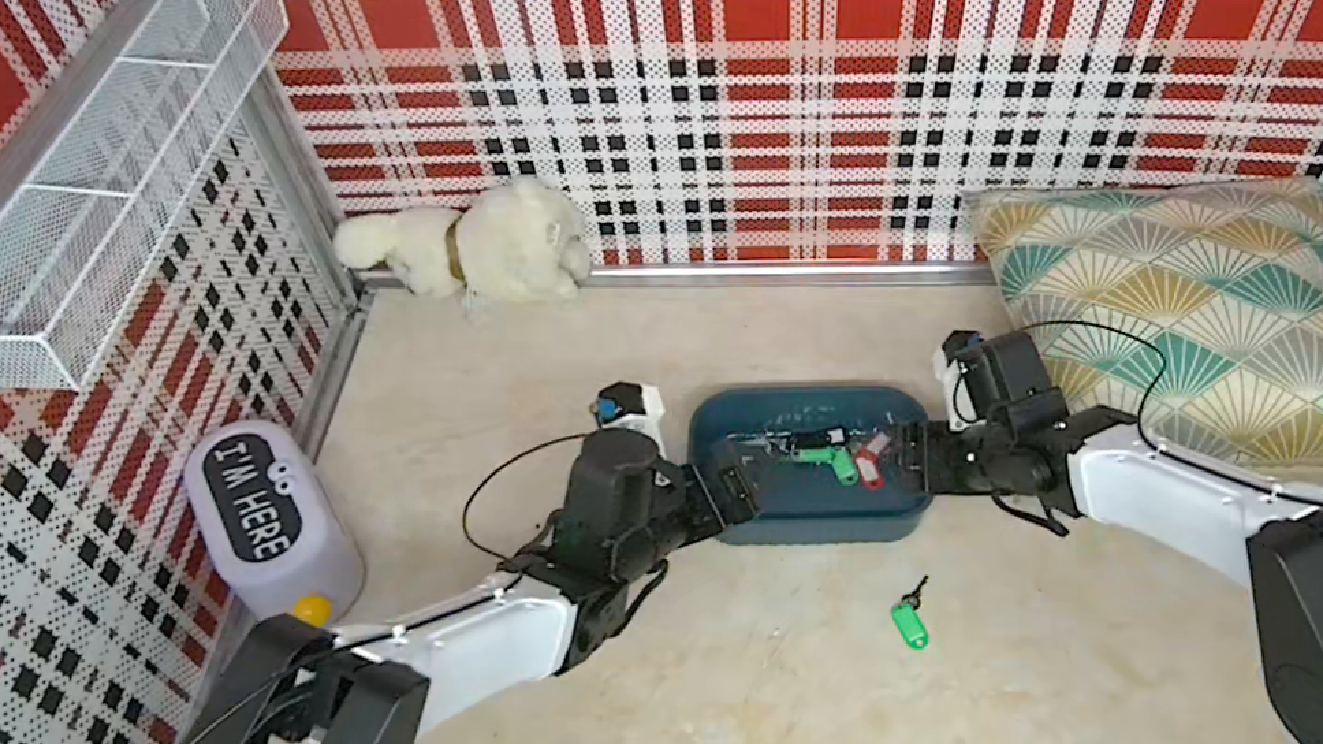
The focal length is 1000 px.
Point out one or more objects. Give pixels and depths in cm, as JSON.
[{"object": "green key tag with key", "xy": [905, 612], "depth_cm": 95.4}, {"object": "white plush toy", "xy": [517, 241], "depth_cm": 114.1}]
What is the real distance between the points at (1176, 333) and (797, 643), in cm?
46.9
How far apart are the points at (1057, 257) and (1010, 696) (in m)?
0.445
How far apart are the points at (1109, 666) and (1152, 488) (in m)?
0.364
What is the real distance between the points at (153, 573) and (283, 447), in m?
0.151
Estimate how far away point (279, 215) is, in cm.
114.2
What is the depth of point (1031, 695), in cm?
90.0
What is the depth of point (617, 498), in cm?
70.6
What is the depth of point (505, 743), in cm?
88.9
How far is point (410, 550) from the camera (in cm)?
99.5
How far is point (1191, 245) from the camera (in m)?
1.028
